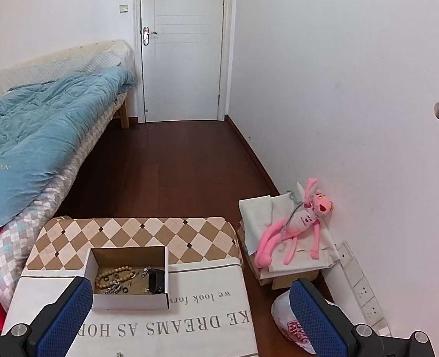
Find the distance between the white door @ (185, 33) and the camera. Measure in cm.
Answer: 204 centimeters
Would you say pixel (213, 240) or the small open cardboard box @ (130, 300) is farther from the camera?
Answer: pixel (213, 240)
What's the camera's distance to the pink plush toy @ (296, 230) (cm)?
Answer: 97 centimeters
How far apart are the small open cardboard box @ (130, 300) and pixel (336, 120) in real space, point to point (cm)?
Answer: 96 centimeters
